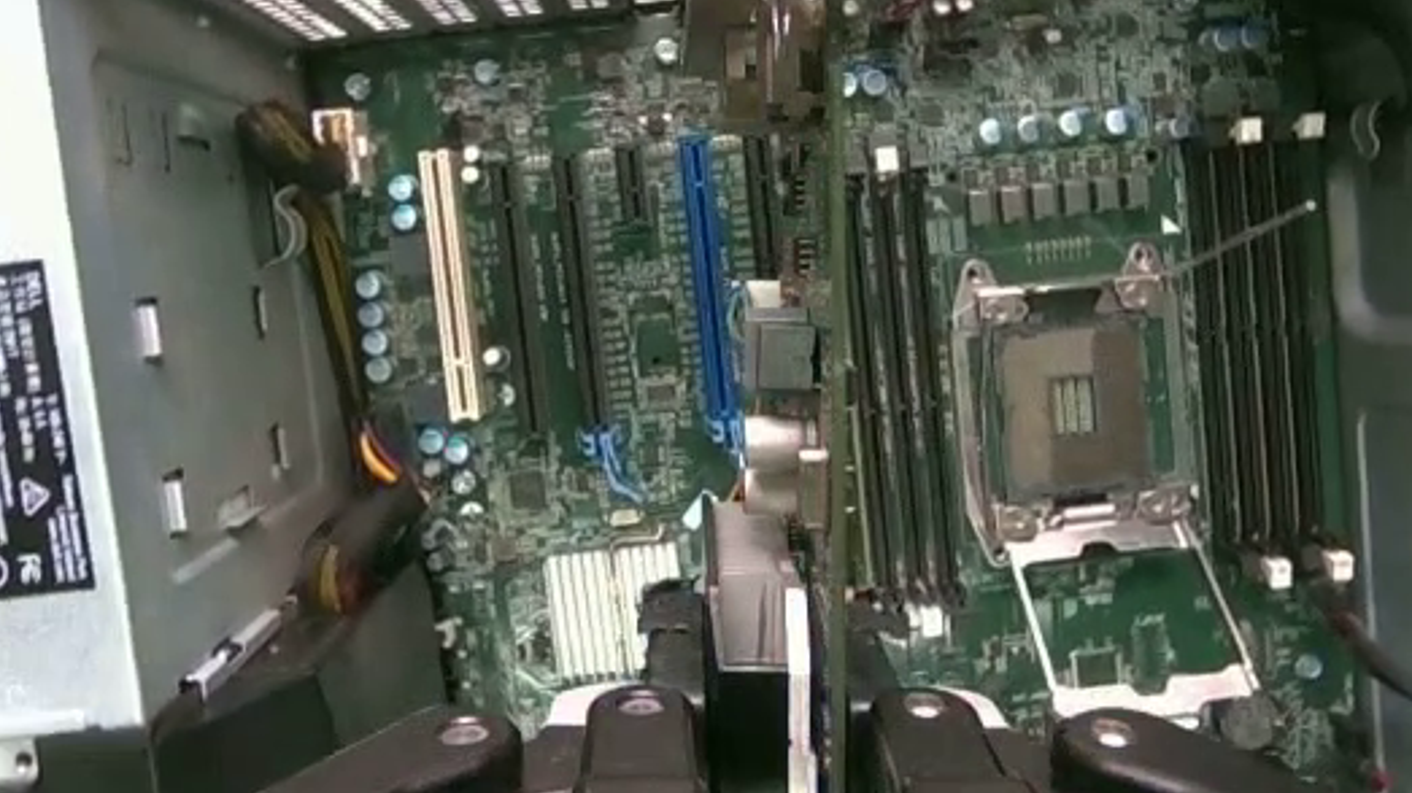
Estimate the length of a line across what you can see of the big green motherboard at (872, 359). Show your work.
Physical size ≈ 31.5 cm
Opposite edges: (375, 391), (1329, 330)
Size in pixels = sqrt((1329 - 375)^2 + (391 - 330)^2) = 956 px
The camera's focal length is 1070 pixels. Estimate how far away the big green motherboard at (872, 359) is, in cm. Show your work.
Distance from the camera = focal length * physical size / size in pixels = 1070 * 31.5 / 956 = 35.3 cm
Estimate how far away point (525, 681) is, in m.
0.35
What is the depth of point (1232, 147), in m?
0.34
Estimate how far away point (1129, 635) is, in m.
0.36
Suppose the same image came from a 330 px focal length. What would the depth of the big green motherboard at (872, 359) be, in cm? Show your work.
Distance from the camera = focal length * physical size / size in pixels = 330 * 31.5 / 956 = 10.9 cm
